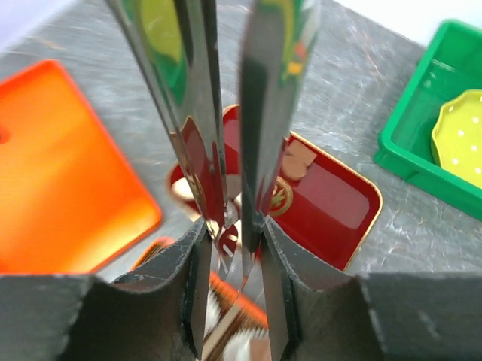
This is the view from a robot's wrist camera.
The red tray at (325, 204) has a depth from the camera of 0.376 m.
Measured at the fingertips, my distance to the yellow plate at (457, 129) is 0.412 m.
